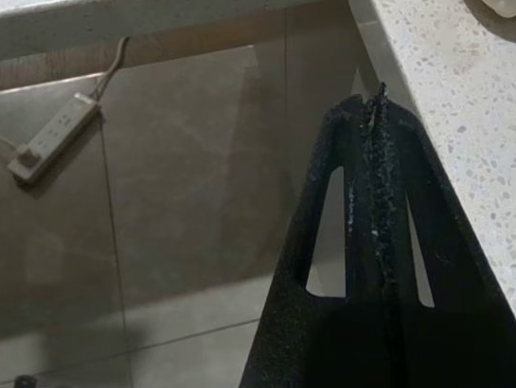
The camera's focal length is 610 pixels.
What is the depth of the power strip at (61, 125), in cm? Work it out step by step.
True size ≈ 21.9 cm
Edge pixels: (16, 178), (88, 96)
Size in the image = √((88 − 16)² + (178 − 96)²) = 109 px
Distance from the camera = focal length × true size ÷ size in the image = 610 × 21.9 ÷ 109 = 122.6 cm
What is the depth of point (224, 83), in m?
1.355
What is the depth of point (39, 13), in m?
0.340
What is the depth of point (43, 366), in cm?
105.1
